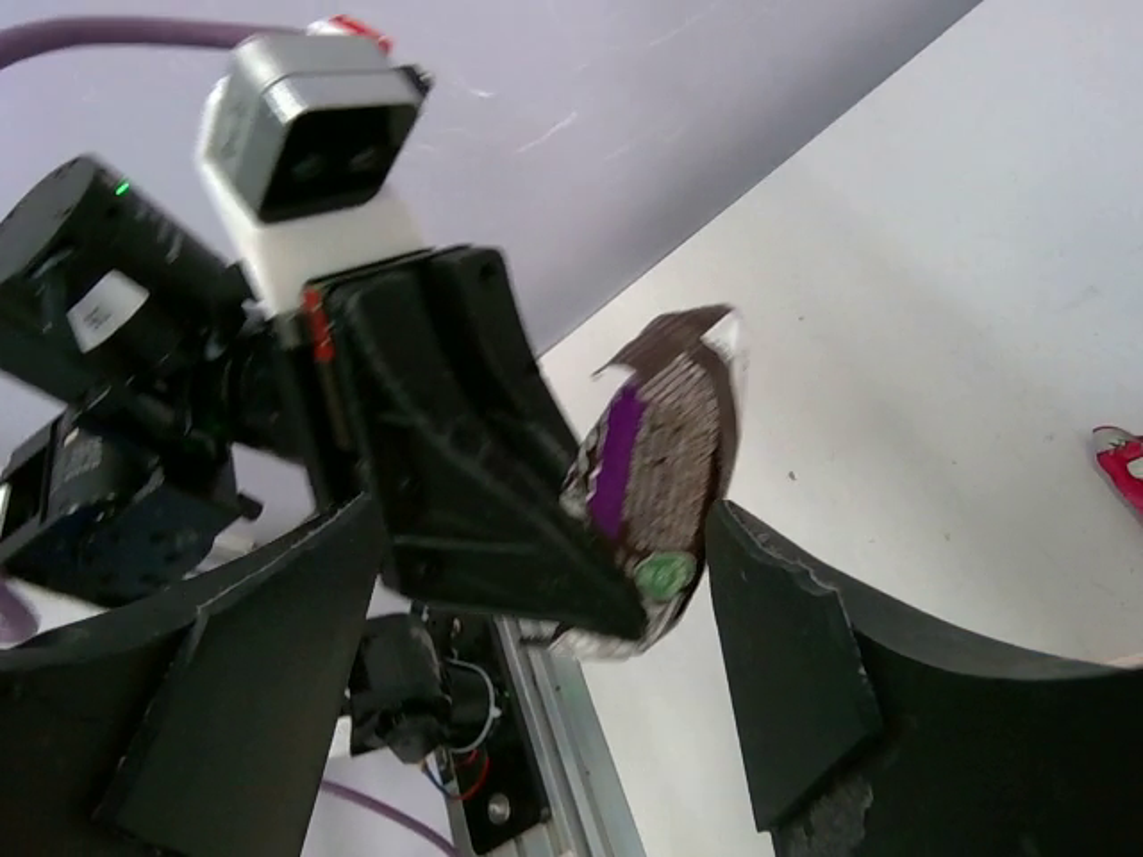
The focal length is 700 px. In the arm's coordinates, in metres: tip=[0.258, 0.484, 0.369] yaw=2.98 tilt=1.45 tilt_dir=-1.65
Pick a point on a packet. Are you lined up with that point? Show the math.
Packet: pixel (652, 465)
Going straight down, the gripper lands at: (650, 581)
Error right in the image ≈ 0.014 m
Error up in the image ≈ 0.020 m
Image right, in the arm's axes = (cos(yaw), sin(yaw)) = (cos(2.98), sin(2.98)) = (-0.987, 0.161)
Image up, in the arm's axes = (-sin(yaw), cos(yaw)) = (-0.161, -0.987)
Move = error right × image right + error up × image up = 0.014 × (-0.987, 0.161) + 0.020 × (-0.161, -0.987) = (-0.017, -0.017) m
Goal = tip + move = (0.258, 0.484) + (-0.017, -0.017) = (0.241, 0.467) m
Distance to move = √((-0.017)² + (-0.017)²) = 0.024 m
Lined up (within 0.02 m)? 0.024 ≥ 0.02, so no
